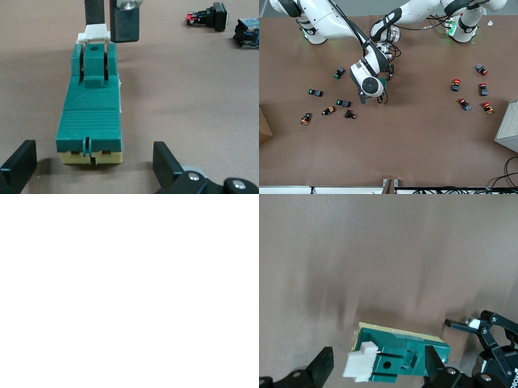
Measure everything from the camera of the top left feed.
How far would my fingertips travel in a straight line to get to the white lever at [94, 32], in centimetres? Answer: The gap is 11.6 centimetres.
